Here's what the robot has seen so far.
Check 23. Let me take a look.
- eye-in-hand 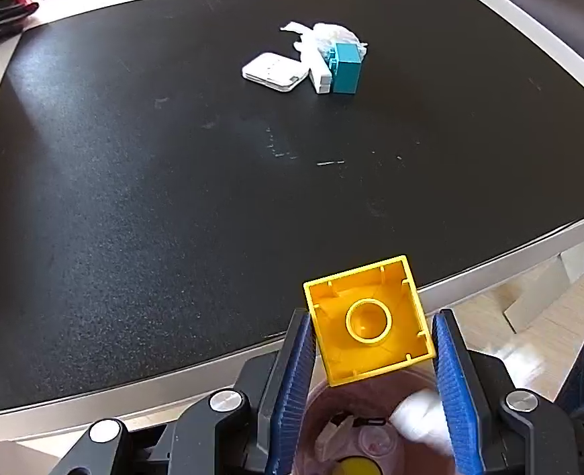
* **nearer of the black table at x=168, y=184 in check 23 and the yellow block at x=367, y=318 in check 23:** yellow block
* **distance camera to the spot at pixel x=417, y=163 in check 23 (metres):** 0.280
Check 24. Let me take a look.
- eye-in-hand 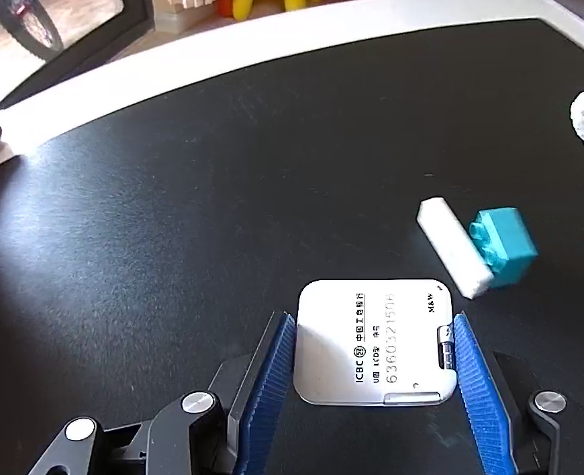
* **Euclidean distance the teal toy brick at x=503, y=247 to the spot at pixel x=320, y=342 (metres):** 0.119
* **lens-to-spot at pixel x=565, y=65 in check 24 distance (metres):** 0.338
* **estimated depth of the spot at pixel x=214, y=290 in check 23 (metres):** 0.217
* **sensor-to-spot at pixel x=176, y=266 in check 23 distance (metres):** 0.224
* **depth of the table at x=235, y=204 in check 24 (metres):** 0.256
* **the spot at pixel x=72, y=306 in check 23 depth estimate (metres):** 0.205
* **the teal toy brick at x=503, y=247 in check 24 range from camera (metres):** 0.184
